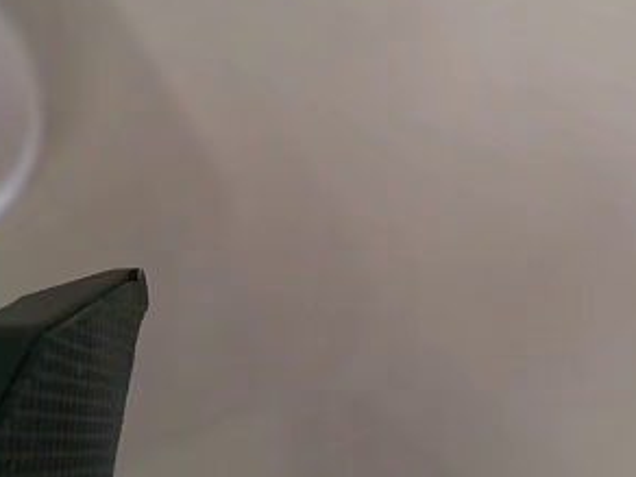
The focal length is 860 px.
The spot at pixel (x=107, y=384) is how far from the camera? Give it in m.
0.092
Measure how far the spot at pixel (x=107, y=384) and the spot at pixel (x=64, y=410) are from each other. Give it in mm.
15
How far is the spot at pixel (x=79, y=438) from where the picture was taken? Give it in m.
0.082
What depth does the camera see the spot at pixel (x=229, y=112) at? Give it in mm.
125
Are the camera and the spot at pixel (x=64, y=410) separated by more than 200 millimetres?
no
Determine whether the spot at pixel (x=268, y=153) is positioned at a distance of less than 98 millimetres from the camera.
no
